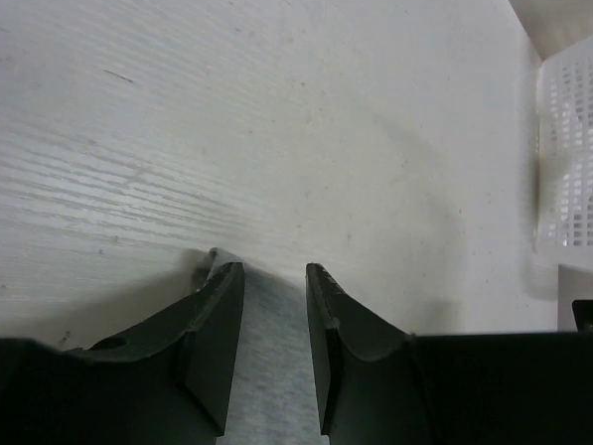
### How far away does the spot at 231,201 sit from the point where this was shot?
Roughly 0.163 m.

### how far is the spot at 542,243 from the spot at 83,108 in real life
I'd say 0.552 m.

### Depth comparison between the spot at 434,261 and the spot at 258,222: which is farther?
The spot at 434,261 is deeper.

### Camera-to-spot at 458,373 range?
The spot at 458,373 sits about 0.031 m away.

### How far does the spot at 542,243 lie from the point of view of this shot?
About 0.508 m.

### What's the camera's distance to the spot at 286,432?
The camera is 0.169 m from the spot at 286,432.

